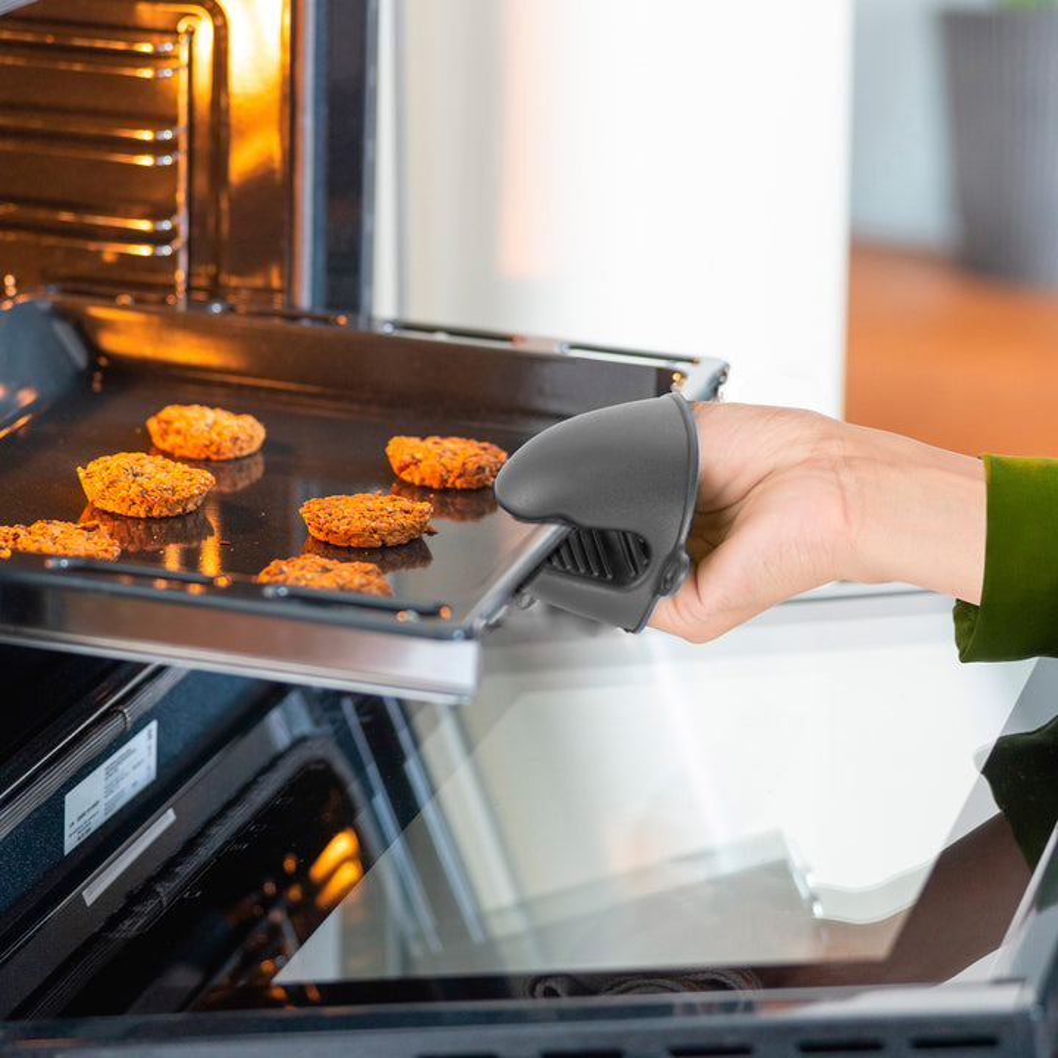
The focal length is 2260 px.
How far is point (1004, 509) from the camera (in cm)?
103.6
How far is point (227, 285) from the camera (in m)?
1.256
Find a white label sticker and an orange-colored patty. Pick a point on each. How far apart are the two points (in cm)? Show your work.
White label sticker: at (110, 786), depth ≈ 99.1 cm
Orange-colored patty: at (366, 519), depth ≈ 103.5 cm
Difference across the image ≈ 16.0 cm
Depth difference = 103.5 - 99.1 = 4.4 cm
Distance = √(difference across the image² + depth difference²) = √(16.0² + 4.4²) = 16.6 cm
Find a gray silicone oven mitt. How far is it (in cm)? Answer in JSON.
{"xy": [610, 507], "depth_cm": 94.3}
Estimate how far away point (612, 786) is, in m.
1.015
